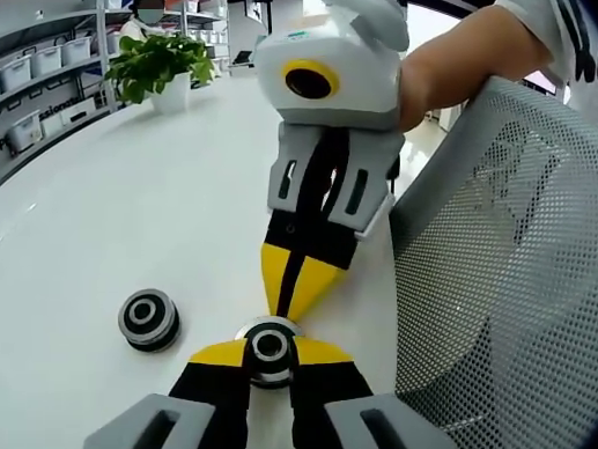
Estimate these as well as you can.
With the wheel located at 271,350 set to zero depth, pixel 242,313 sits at 0.034 m.
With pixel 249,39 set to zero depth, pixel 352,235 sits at -3.851 m.
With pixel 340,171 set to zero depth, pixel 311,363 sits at -0.068 m.
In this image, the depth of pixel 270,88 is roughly 0.119 m.
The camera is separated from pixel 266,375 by 0.111 m.
